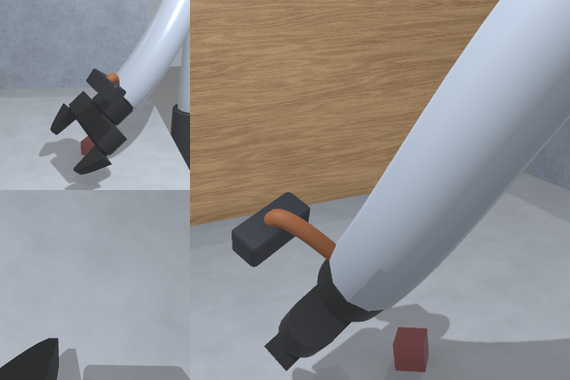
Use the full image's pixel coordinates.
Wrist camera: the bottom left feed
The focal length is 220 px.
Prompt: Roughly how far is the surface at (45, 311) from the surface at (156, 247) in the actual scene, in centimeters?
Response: Looks like 15.0 centimeters.

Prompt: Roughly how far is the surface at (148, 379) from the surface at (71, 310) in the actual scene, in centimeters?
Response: Looks like 8.0 centimeters.

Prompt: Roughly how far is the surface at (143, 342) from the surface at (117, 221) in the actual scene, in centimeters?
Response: Looks like 14.3 centimeters.

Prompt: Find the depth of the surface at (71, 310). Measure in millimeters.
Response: 182 millimeters or so.

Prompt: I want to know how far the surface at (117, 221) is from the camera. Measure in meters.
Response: About 0.261 meters.

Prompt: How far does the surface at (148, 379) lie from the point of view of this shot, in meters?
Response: Around 0.172 meters.

